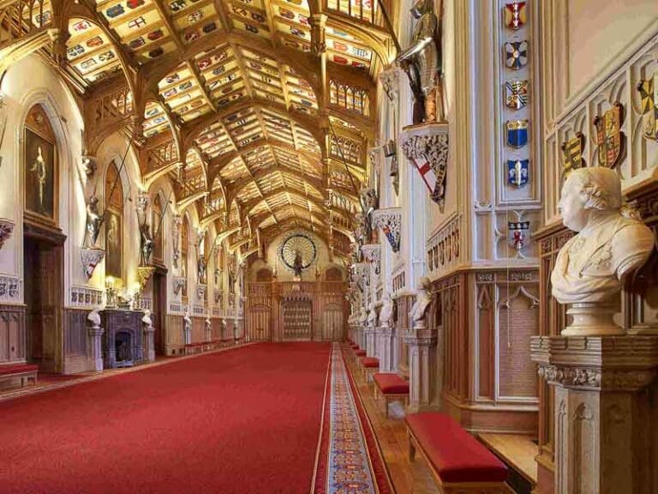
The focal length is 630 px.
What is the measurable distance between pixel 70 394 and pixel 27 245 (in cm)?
548

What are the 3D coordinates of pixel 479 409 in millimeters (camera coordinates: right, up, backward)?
(1347, -1454, -5633)

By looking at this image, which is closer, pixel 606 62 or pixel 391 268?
pixel 606 62

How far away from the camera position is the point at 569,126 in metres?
4.00

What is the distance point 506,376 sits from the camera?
564cm

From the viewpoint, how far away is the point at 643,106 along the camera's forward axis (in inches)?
119

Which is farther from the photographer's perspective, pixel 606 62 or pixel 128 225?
pixel 128 225

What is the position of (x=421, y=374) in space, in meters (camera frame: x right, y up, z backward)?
(0.95, -1.31, -6.46)

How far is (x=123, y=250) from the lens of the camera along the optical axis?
19.2 m

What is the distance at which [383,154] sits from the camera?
15414 millimetres

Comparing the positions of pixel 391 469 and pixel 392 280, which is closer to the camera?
pixel 391 469

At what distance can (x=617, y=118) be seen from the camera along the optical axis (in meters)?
3.28

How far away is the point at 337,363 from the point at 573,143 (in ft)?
48.5

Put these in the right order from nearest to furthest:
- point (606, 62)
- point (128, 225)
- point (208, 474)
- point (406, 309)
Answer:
point (606, 62)
point (208, 474)
point (406, 309)
point (128, 225)

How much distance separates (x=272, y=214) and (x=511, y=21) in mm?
34344

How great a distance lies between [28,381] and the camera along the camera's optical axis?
11969 mm

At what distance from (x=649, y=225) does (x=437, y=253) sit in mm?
4943

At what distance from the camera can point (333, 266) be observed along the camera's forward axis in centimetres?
4212

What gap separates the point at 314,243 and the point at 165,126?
22.2 m

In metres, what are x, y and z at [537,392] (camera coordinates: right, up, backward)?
(1.86, -1.29, -5.60)

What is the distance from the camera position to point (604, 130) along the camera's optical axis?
11.3ft

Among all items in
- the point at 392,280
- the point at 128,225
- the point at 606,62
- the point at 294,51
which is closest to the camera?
the point at 606,62

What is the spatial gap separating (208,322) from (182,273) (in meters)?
4.80
